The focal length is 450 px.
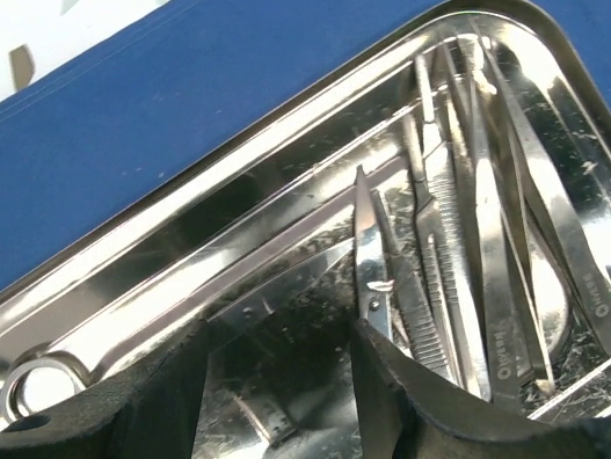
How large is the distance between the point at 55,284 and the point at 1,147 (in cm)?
4.9

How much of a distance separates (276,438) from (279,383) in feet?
0.067

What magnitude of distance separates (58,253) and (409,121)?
0.415ft

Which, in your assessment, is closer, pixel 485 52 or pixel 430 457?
pixel 430 457

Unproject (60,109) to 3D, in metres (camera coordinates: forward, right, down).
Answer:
(0.152, -0.082, -0.040)

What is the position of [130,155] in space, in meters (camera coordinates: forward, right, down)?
(0.153, -0.059, -0.025)

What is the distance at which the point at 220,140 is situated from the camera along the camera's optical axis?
0.155 m

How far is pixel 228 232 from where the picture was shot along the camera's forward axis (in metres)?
0.155

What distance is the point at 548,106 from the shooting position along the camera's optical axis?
15.5 centimetres

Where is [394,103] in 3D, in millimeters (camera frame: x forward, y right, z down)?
(156, 30, -43)

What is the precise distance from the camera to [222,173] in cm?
15.4

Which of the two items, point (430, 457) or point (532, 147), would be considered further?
point (532, 147)

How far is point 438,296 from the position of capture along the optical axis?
15.6cm

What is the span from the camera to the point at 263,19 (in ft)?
0.507

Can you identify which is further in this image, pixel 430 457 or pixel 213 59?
pixel 213 59

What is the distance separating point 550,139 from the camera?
0.156 meters

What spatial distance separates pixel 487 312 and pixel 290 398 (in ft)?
0.247

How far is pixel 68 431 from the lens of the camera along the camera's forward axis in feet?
0.208

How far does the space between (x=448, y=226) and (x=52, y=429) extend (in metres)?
0.129

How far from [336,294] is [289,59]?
82mm

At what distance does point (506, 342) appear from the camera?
157mm
